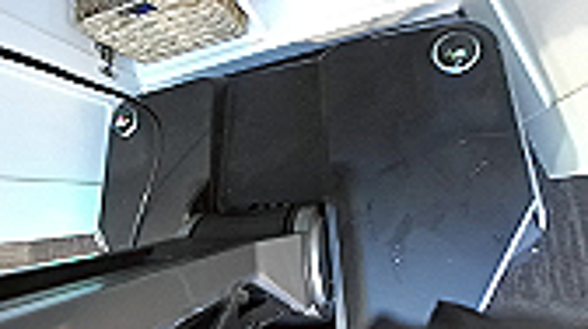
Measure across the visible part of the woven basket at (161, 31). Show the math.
Real size ≈ 32.2 cm
Edge pixels: (85, 31), (243, 31)
Apparent size = 243 − 85 = 158 px
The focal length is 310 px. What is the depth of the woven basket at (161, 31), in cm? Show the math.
Distance = focal length × real size ÷ apparent size = 310 × 32.2 ÷ 158 = 63.2 cm
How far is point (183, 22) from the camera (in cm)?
62.9
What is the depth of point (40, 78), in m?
0.566
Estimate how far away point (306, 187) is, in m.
0.445
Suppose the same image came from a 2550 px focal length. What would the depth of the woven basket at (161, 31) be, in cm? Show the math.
Distance = focal length × real size ÷ apparent size = 2550 × 32.2 ÷ 158 = 519.7 cm
